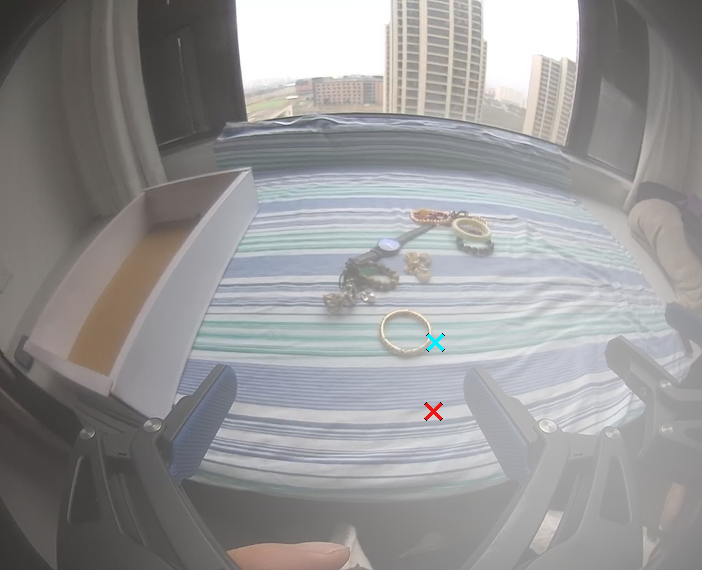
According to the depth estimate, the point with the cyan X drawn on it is 316 millimetres from the camera.
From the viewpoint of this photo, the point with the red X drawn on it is 254 millimetres away.
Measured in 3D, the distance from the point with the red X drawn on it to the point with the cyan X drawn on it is 90 millimetres.
